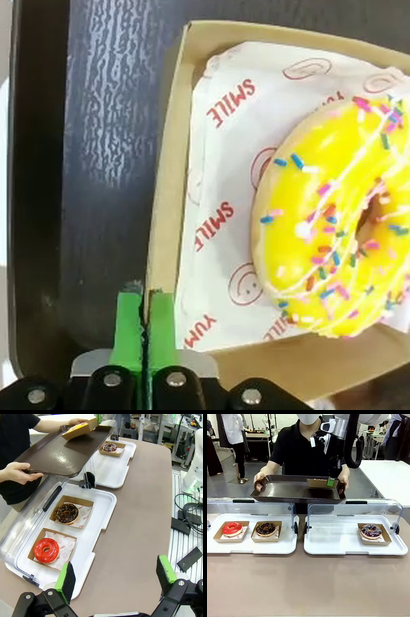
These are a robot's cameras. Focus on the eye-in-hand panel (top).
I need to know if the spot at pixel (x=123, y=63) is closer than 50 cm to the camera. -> Yes
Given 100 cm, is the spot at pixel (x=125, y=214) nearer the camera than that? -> Yes
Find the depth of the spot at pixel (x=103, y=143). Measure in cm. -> 40.6 cm
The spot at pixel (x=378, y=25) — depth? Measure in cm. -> 41.0 cm
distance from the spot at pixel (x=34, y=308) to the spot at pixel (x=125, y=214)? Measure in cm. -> 12.3 cm
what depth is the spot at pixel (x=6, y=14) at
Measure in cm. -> 38.2 cm
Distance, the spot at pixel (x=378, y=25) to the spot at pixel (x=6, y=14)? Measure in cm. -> 33.5 cm
